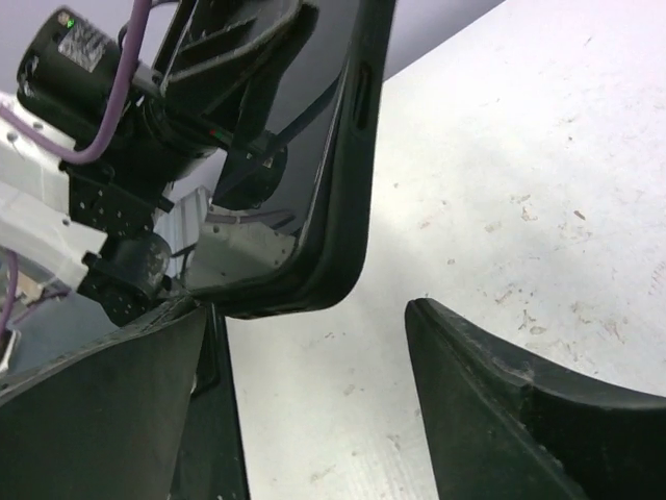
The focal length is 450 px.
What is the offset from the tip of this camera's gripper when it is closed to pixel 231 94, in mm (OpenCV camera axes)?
(-35, -86, 47)

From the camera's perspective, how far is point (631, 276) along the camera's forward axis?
13.01 inches

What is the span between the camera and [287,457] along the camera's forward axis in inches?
14.41

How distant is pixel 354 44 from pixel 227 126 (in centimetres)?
11.2

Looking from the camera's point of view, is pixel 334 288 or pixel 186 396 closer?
pixel 334 288

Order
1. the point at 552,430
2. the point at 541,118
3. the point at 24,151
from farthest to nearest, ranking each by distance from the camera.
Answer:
the point at 541,118, the point at 24,151, the point at 552,430

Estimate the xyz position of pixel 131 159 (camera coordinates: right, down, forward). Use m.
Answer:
(-0.140, -0.063, 0.307)

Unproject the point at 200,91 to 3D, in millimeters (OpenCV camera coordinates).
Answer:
(-59, -70, 196)

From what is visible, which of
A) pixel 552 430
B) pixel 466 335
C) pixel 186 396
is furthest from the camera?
pixel 186 396

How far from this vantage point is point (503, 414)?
8.0cm

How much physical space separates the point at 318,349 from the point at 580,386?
0.356 m

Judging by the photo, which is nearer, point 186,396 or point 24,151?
point 186,396

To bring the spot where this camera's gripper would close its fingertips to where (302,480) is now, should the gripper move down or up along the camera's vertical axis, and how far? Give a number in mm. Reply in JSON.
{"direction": "down", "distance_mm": 161}

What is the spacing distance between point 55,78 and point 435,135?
0.405 meters

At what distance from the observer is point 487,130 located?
0.503 meters

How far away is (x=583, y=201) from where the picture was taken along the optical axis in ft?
1.272

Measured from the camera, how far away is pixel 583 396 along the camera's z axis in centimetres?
6.8

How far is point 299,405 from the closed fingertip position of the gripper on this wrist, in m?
0.271

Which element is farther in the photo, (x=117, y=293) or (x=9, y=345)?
(x=9, y=345)

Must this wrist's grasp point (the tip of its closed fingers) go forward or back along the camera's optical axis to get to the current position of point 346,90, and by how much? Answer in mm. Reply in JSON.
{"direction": "back", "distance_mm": 31}

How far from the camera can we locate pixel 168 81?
196 mm

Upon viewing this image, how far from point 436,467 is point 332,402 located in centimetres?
27.1

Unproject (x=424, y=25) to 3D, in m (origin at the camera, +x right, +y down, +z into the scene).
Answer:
(0.137, -0.339, 0.684)

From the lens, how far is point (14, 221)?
0.373 meters

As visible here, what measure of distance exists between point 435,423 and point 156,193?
0.908ft

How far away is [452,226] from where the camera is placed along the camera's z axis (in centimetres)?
44.0

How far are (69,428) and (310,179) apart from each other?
7.4 cm
